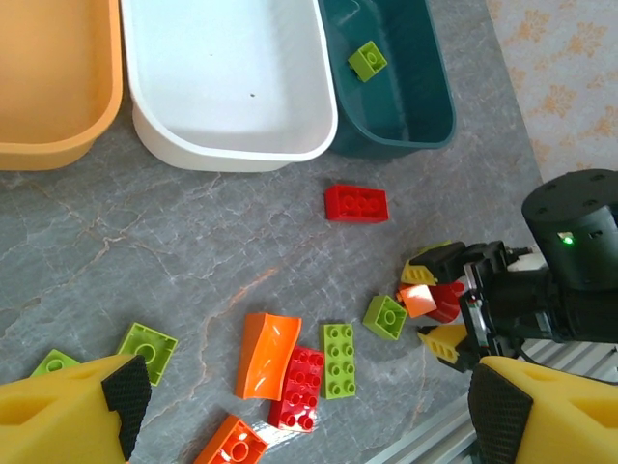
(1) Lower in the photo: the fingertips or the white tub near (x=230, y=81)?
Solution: The fingertips.
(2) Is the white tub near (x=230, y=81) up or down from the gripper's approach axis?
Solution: up
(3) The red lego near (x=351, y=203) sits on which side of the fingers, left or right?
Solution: right
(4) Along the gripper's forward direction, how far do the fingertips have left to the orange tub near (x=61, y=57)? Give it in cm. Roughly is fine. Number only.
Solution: 23
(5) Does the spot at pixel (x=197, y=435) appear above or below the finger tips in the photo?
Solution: Below.
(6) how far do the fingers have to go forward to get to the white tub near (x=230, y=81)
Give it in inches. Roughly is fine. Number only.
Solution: 12
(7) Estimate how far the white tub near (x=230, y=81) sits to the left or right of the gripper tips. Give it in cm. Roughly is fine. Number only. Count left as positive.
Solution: 7
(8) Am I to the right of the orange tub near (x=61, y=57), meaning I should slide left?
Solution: Yes.
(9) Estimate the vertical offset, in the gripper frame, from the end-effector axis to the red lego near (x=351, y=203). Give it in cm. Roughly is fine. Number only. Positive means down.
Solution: 6
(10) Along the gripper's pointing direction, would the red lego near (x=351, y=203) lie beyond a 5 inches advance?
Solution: Yes.
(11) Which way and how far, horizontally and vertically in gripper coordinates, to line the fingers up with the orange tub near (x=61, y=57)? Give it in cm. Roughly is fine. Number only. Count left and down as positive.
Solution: 18, -7
